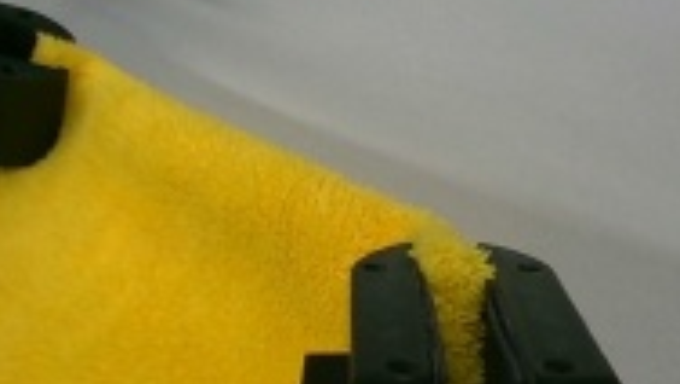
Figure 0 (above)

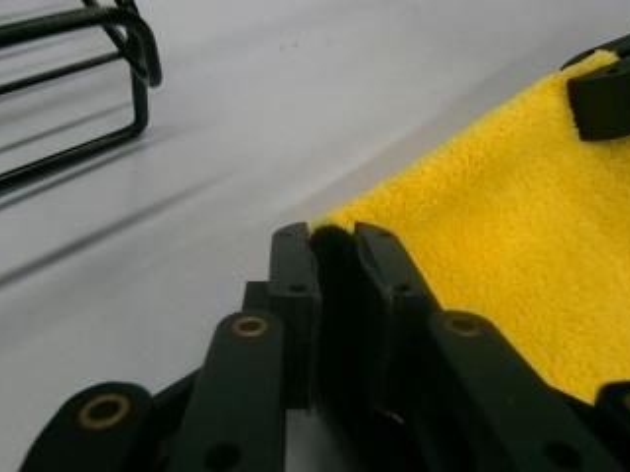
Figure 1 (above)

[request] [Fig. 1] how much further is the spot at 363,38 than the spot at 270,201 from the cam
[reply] 5.3 cm
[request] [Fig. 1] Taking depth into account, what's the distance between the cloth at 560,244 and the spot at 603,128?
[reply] 4.2 cm
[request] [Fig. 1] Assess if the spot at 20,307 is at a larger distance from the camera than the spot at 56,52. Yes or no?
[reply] no
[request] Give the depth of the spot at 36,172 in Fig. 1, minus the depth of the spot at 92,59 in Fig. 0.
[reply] -5.7 cm
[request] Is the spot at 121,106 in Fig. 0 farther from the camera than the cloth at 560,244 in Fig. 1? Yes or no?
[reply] yes
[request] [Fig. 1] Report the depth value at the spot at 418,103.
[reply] 17.4 cm
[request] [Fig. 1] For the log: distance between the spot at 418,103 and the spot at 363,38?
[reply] 4.0 cm
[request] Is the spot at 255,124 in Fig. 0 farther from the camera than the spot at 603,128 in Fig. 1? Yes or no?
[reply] yes
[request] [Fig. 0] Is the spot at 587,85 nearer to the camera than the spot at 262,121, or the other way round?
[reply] the spot at 587,85
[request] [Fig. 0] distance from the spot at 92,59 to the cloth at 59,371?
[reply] 7.3 cm
